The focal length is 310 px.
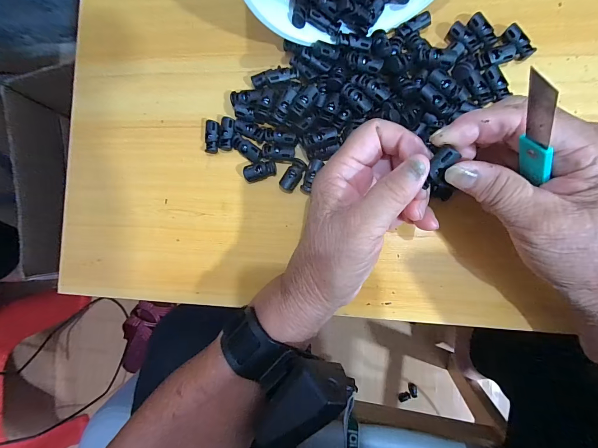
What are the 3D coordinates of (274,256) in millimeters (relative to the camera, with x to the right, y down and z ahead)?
(-21, 27, 259)

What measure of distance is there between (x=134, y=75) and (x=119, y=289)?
0.203 metres

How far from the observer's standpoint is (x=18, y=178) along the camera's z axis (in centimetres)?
55.2

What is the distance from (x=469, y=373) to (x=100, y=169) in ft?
2.219

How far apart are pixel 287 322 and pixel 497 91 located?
23.4 centimetres

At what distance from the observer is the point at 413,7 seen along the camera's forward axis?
0.242 meters

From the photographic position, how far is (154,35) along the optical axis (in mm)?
293

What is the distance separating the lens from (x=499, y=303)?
0.235 metres

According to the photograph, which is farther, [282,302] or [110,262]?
[110,262]

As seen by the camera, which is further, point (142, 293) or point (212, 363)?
point (142, 293)

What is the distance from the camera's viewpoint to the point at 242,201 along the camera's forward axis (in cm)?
27.1

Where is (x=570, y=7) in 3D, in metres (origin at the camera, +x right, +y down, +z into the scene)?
(0.209, -0.167, 0.238)

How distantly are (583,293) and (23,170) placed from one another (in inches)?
30.40

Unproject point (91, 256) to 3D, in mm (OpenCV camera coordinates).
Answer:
(-196, 30, 291)

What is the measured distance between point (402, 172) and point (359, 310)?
0.410 ft

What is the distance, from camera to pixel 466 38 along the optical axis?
0.240 m

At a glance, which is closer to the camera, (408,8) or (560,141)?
(560,141)

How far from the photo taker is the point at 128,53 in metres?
0.297

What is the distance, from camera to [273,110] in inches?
9.88

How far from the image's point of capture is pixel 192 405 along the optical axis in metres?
0.212

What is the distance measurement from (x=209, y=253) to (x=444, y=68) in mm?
239

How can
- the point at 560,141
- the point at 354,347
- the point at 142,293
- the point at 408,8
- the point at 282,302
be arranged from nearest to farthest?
the point at 560,141 < the point at 282,302 < the point at 408,8 < the point at 142,293 < the point at 354,347

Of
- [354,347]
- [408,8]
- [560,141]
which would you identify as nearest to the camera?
[560,141]
